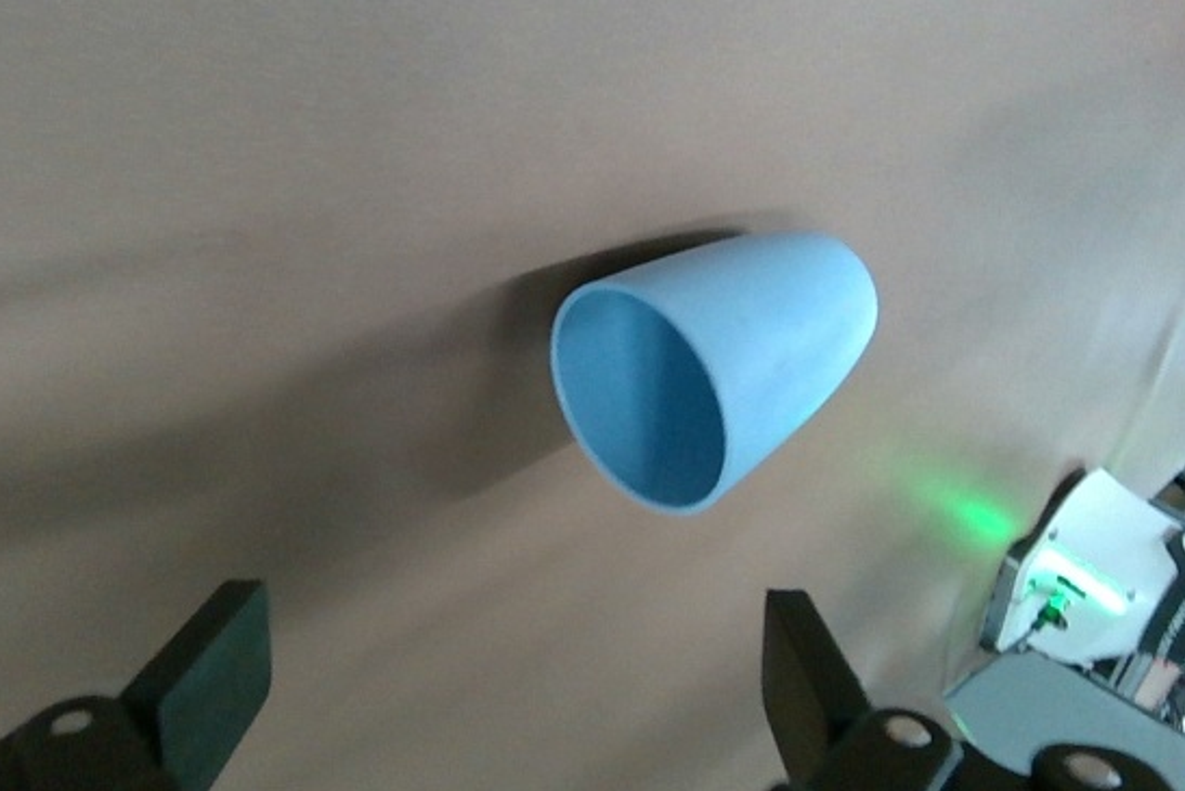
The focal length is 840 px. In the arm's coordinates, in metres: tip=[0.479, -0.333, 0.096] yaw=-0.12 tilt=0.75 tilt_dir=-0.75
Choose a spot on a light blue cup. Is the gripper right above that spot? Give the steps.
Light blue cup: at (637, 373)
Spot straight below the gripper: (313, 404)
Offset right in the picture: about 0.111 m
Offset up in the picture: about -0.028 m, ignoring height (the point only appears above the landing spot because of the viewpoint)
Picture right, in the arm's axes = (cos(yaw), sin(yaw)) = (cos(-0.12), sin(-0.12)) = (0.993, -0.120)
Picture up, in the arm's axes = (-sin(yaw), cos(yaw)) = (0.120, 0.993)
Move = offset right * picture right + offset up * picture up = 0.111 * (0.993, -0.120) + (-0.028) * (0.120, 0.993) = (0.107, -0.041) m
New position = tip + move = (0.479, -0.333) + (0.107, -0.041) = (0.586, -0.374) m
Distance to move = sqrt(0.107^2 + (-0.041)^2) = 0.115 m
Lined up (within 0.02 m)? 0.115 >= 0.02, so no
